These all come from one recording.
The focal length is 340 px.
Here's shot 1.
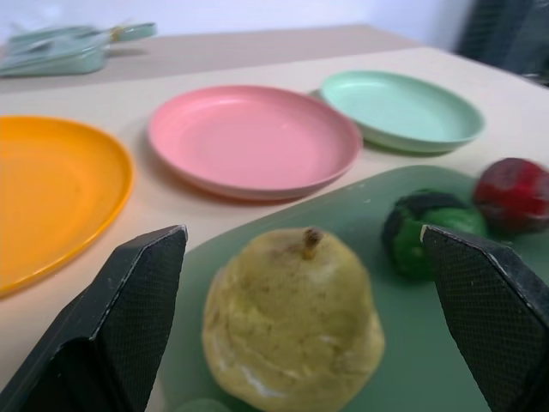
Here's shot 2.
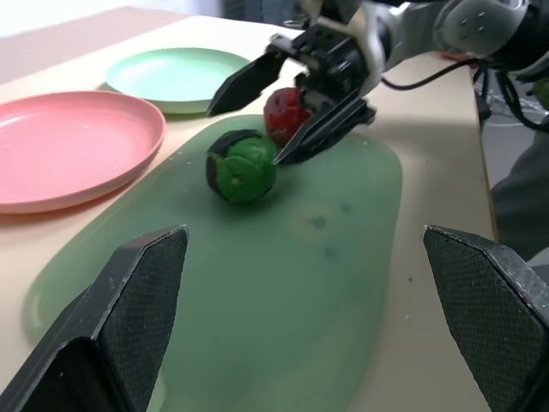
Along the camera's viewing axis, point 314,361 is 177 mm out.
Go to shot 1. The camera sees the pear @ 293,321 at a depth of 111 mm.
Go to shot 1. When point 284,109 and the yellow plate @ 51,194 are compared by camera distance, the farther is point 284,109.
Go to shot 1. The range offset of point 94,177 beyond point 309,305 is 154 mm.
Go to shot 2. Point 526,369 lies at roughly 61 mm from the camera.
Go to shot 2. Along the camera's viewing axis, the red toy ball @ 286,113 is 299 mm out.
